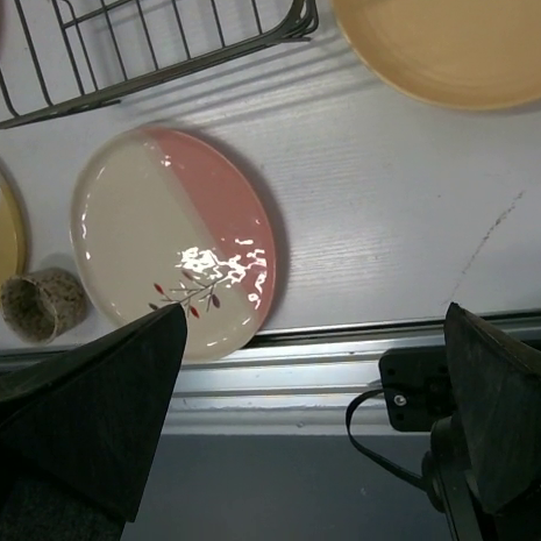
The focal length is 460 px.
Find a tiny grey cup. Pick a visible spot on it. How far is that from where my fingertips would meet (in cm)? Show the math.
Where the fingertips would meet: pixel (312, 316), depth ≈ 14.9 cm
Tiny grey cup: pixel (44, 301), depth ≈ 46.6 cm
Forward = object depth - fingertip depth = 46.6 - 14.9 = 31.7 cm
Right of the fingertips ≈ -28.7 cm
Down from the fingertips ≈ 2.5 cm
Straight-line distance = √(forward² + right² + down²) = √(31.7² + (-28.7)² + 2.5²) = 42.8 cm
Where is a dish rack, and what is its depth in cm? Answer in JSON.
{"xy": [182, 29], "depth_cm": 34.7}
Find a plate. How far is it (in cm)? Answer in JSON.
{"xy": [171, 227], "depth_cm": 39.7}
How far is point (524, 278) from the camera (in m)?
0.326
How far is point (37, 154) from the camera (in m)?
0.426
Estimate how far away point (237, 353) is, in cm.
41.8
